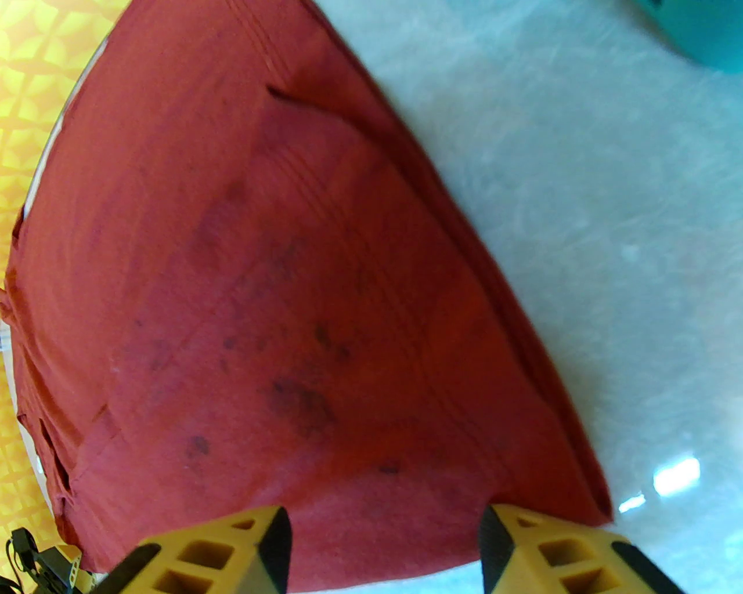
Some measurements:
- alignment offset from the tool axis to the red cloth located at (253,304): 4 cm to the left; 3 cm up
- end effector to the red cloth axial: 5 cm
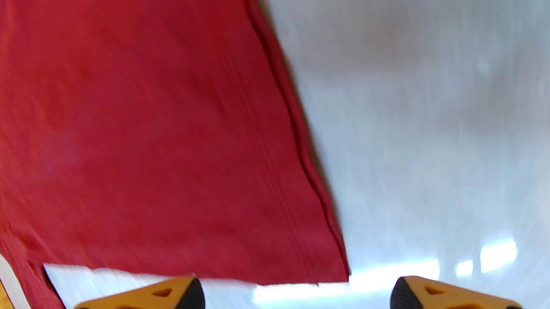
- end effector to the red cloth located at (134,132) axial: 11 cm
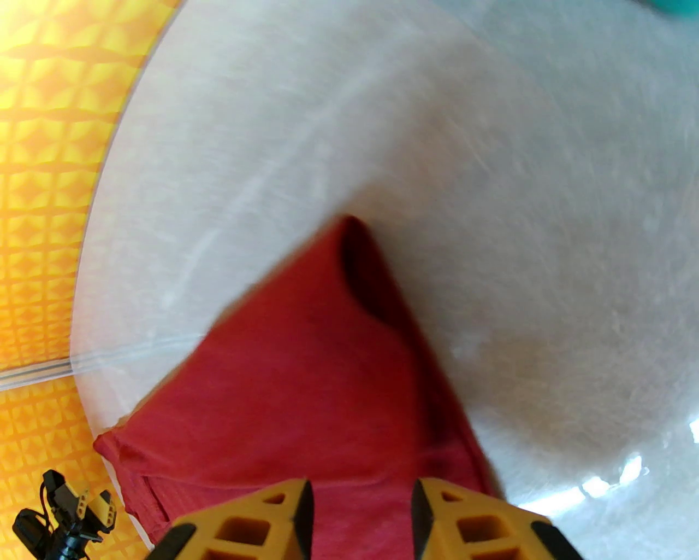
- end effector to the red cloth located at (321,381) axial: 5 cm
